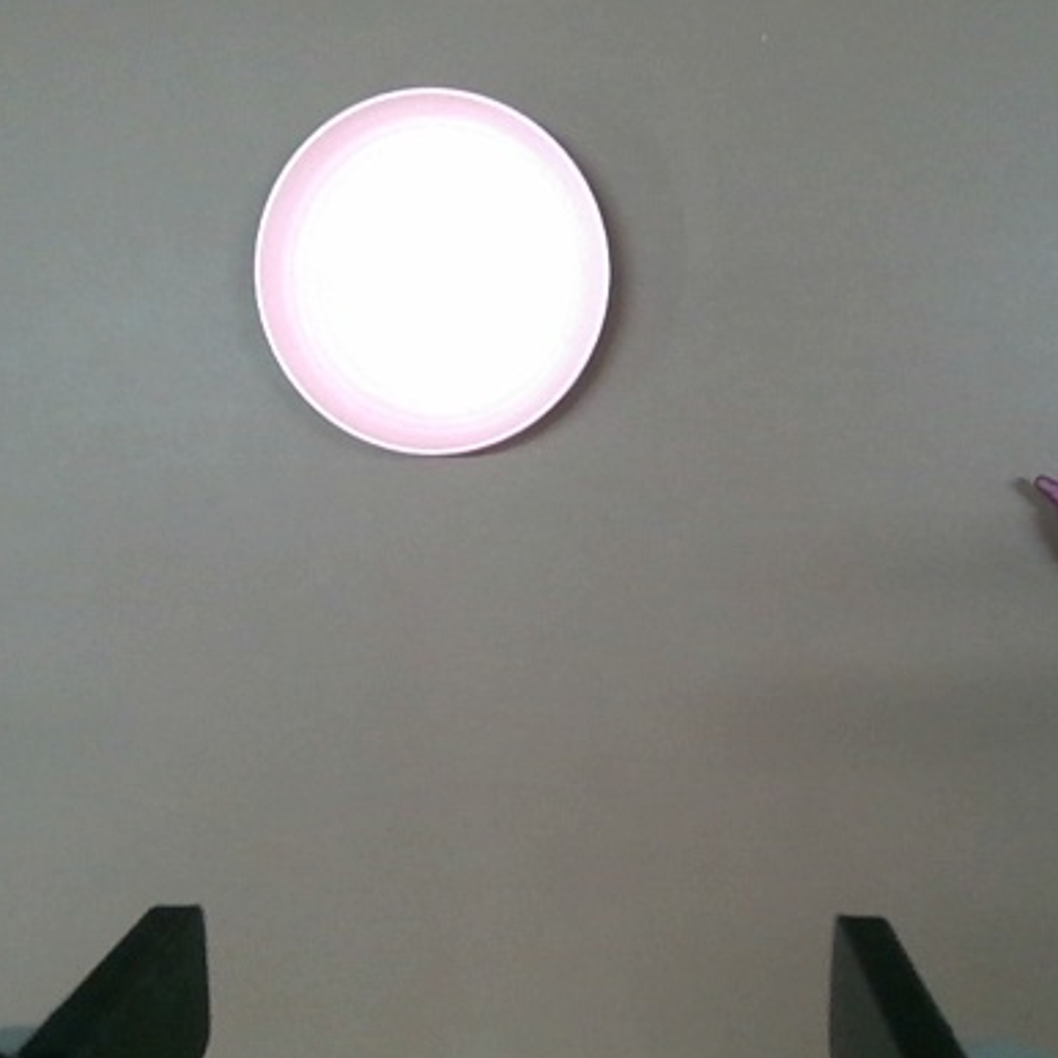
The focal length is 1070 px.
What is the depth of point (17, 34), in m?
0.607
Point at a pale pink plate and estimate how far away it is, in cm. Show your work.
Location: (434, 242)
Opposite edges: (305, 143), (561, 399)
Apparent size = √((561 − 305)² + (399 − 143)²) = 362 px
Real size ≈ 20.0 cm
Distance from the camera = focal length × real size ÷ apparent size = 1070 × 20.0 ÷ 362 = 59.1 cm
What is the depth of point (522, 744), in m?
0.649
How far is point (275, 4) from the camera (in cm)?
59.8
